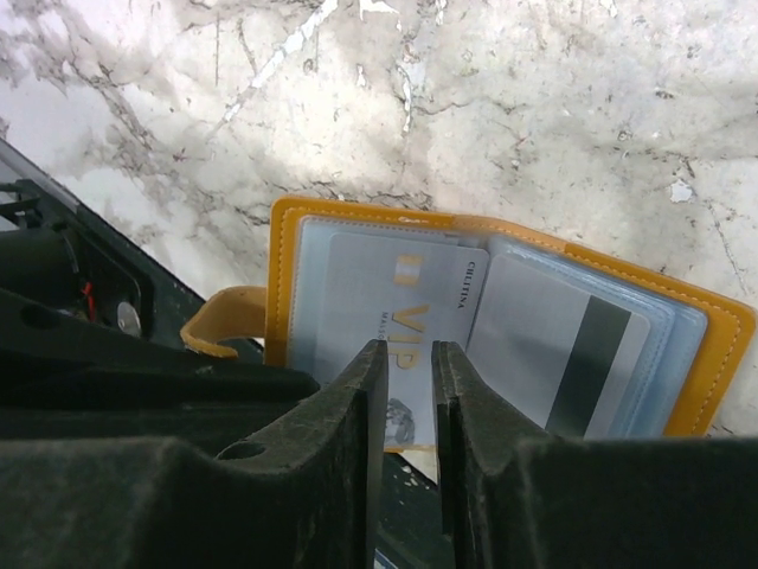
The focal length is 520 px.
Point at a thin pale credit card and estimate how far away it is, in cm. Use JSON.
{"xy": [558, 340], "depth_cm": 16.1}
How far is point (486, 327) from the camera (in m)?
0.180
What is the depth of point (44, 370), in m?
0.129
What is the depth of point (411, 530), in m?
0.244
